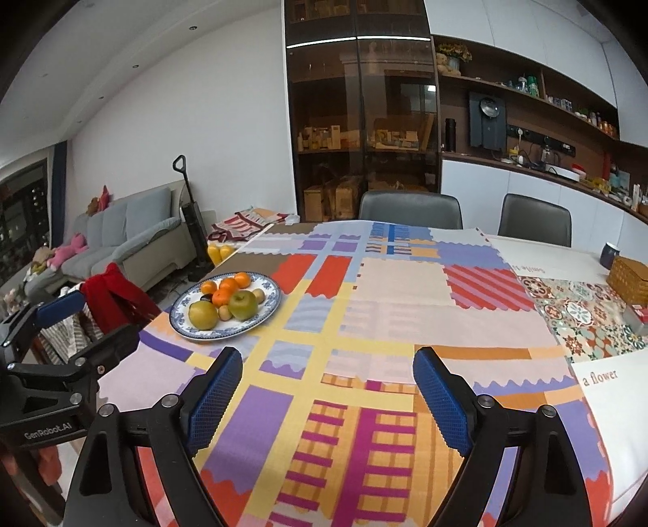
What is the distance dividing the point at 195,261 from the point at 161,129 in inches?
54.31

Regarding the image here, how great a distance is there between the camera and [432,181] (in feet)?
4.17

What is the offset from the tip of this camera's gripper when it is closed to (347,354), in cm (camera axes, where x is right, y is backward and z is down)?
(2.5, -19.6, 6.3)

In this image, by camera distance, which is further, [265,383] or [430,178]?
[430,178]

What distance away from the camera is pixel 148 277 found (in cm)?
161.6

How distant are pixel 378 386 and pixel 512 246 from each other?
2.182 feet

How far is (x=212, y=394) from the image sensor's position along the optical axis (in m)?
0.08

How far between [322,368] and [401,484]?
17.6 cm

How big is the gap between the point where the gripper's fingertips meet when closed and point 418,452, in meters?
0.17

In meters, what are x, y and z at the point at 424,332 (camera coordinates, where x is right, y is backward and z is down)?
(0.144, -0.349, 0.079)

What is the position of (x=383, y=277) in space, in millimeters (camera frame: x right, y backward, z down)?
(111, -496, -4)

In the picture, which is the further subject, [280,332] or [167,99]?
[167,99]

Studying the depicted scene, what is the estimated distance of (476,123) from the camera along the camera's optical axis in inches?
44.61

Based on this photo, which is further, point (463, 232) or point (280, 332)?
point (463, 232)

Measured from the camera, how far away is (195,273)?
1990mm

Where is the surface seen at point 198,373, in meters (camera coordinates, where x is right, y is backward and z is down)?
(-0.179, -0.295, 0.130)

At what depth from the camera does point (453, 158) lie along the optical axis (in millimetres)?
1022

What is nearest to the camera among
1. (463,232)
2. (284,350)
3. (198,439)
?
(198,439)

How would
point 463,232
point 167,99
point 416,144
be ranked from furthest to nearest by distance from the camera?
point 167,99 → point 416,144 → point 463,232

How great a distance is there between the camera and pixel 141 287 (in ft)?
5.16

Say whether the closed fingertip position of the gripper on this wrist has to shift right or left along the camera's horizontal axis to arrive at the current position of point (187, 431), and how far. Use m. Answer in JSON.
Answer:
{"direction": "left", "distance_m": 0.046}

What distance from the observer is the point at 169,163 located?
181.8 cm

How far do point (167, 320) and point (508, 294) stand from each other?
670mm

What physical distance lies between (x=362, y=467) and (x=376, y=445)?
0.094ft

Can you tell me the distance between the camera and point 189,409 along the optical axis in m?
0.07

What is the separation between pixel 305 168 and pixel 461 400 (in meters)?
1.51

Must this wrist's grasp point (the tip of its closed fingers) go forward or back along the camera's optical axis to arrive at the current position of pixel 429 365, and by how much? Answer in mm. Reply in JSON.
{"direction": "back", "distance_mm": 34}
